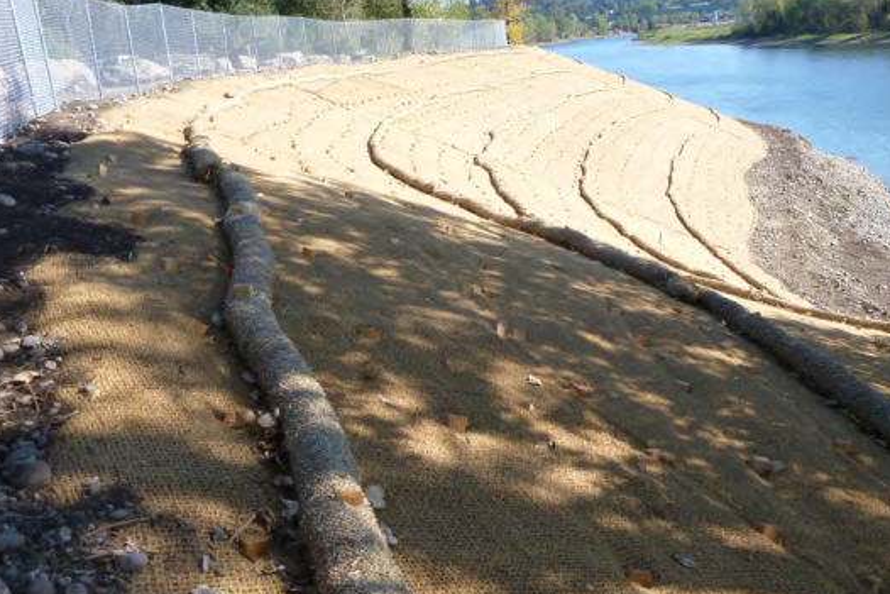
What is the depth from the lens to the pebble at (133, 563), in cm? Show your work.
Opposite edges: (117, 560), (148, 560)
Actual span parallel to the image plane ~ 10.4 cm
Span in pixels = 148 - 117 = 31 px
Focal length ~ 750 px
Depth = focal length * actual span / span in pixels = 750 * 10.4 / 31 = 251.6 cm
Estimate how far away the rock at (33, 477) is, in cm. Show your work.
Opposite edges: (9, 476), (51, 476)
Actual span parallel to the image plane ~ 15.8 cm
Span in pixels = 51 - 9 = 42 px
Depth = focal length * actual span / span in pixels = 750 * 15.8 / 42 = 282.1 cm
